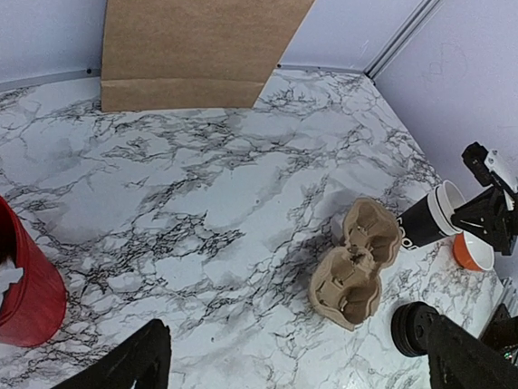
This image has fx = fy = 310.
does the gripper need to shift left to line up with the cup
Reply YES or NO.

NO

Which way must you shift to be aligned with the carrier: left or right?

I'd say right.

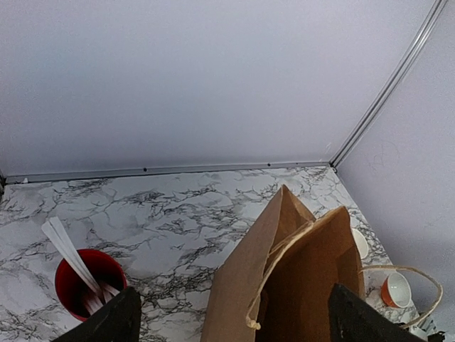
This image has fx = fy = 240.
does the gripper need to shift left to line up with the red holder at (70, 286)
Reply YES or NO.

YES

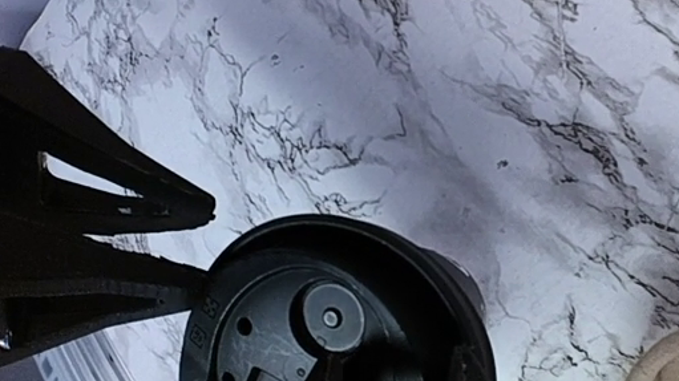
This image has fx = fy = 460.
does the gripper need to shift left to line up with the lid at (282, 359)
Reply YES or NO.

YES

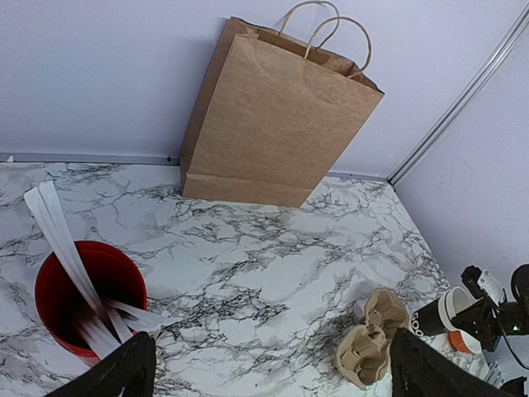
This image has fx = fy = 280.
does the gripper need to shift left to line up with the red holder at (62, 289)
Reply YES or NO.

YES

